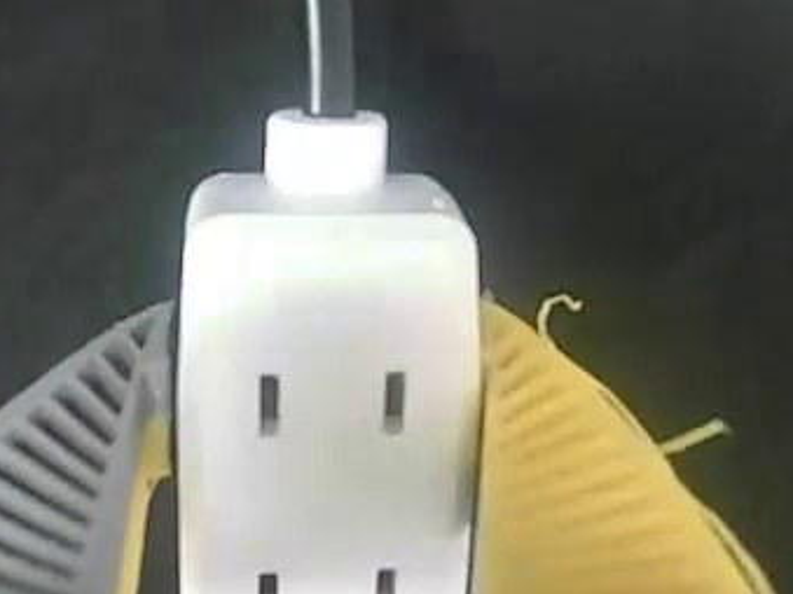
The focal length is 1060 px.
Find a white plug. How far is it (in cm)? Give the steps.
Position in the image: (331, 272)
Edges: (178, 389), (478, 389)
Span in the image = 478 - 178 = 300 px
Actual span ≈ 3.1 cm
Distance from the camera = focal length × actual span / span in the image = 1060 × 3.1 / 300 = 11.0 cm
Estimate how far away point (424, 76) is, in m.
0.12
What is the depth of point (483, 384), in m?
0.11
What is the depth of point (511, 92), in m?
0.13
